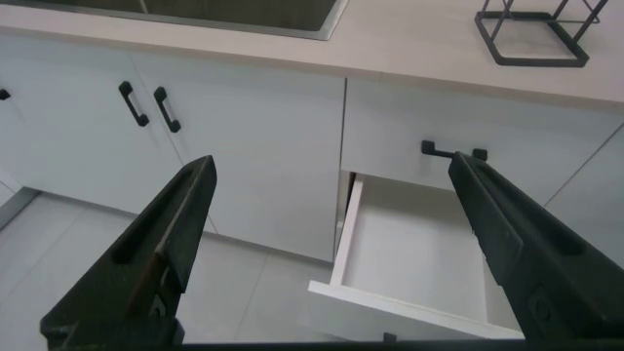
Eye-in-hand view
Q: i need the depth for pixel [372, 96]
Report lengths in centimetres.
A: About 49.3 cm.
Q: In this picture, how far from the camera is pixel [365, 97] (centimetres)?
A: About 49.7 cm.
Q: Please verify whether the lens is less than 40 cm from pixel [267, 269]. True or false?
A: False.
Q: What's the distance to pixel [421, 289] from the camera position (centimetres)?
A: About 67.7 cm.
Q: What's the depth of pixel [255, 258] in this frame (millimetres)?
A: About 1067 mm.
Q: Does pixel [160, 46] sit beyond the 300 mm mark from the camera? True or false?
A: True.
